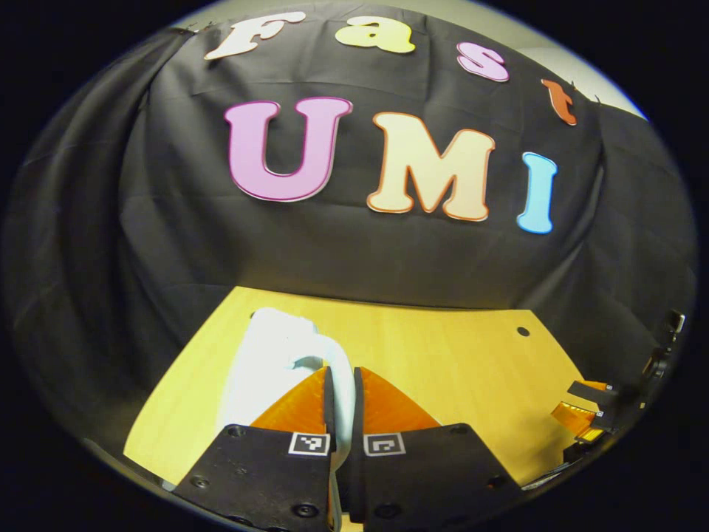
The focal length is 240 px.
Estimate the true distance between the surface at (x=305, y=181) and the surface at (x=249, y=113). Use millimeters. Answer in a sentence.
A straight line from the surface at (x=305, y=181) to the surface at (x=249, y=113) would be 255 mm long.
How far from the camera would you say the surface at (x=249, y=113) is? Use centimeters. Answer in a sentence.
The z-distance from the camera to the surface at (x=249, y=113) is 41.3 cm.
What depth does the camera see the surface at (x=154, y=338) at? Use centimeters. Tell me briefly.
The depth of the surface at (x=154, y=338) is 59.6 cm.
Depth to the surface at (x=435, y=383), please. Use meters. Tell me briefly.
The depth of the surface at (x=435, y=383) is 0.441 m.
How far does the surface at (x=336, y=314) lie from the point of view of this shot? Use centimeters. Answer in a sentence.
The range from the camera to the surface at (x=336, y=314) is 64.0 cm.
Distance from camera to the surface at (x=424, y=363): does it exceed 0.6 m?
No.
